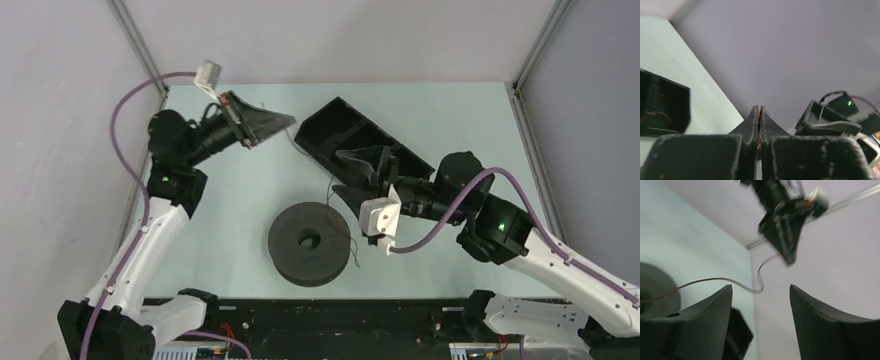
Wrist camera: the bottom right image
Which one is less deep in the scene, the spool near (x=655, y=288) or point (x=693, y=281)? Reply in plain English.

Of the spool near (x=655, y=288) and point (x=693, y=281), the shallower in depth is the spool near (x=655, y=288).

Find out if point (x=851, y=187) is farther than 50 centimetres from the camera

yes

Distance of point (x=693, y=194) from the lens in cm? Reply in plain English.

Point (x=693, y=194) has a depth from the camera of 68.1 centimetres.

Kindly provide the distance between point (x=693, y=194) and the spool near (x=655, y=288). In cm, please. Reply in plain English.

Measured in 3D, the distance from point (x=693, y=194) to the spool near (x=655, y=288) is 51.2 centimetres.

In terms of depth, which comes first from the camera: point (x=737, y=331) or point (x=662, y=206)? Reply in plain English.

Of point (x=662, y=206) and point (x=737, y=331), the one nearer the lens is point (x=662, y=206).

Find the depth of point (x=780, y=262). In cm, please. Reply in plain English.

The distance between the lens and point (x=780, y=262) is 87.5 centimetres.

